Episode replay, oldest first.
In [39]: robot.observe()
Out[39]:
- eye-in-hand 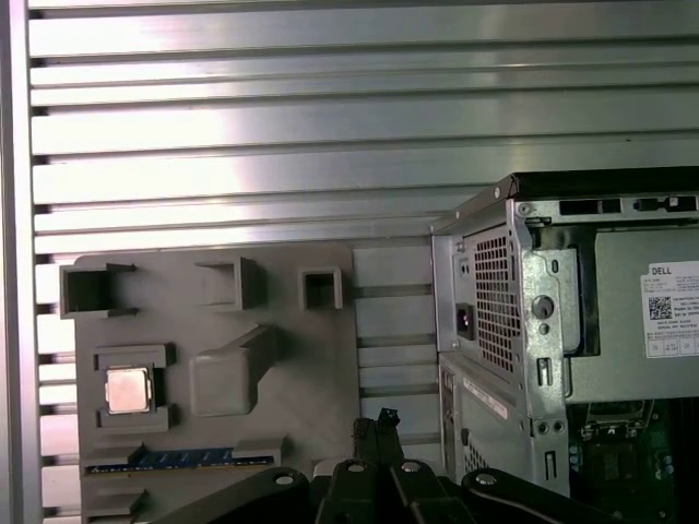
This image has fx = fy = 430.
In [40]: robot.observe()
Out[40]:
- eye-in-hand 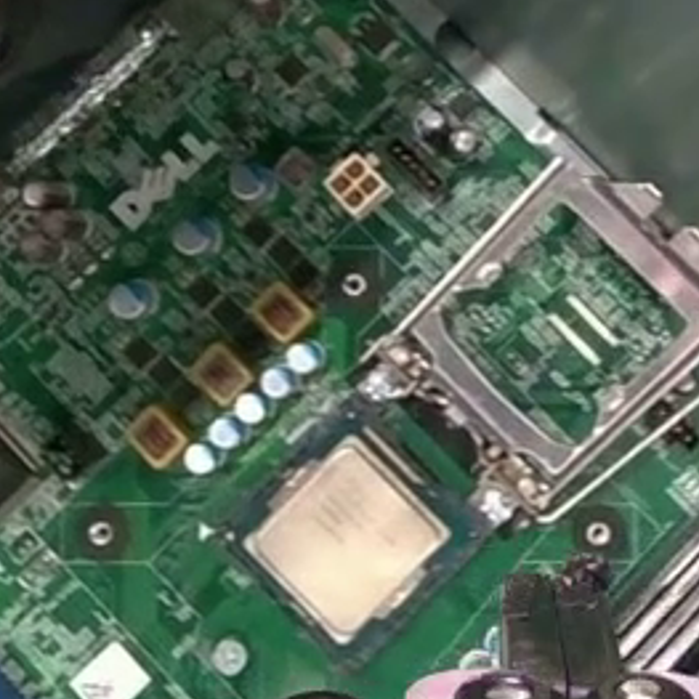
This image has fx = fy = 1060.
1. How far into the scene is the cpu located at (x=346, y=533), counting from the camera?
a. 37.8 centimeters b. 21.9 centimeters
b
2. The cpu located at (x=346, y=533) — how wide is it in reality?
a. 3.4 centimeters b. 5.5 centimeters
a
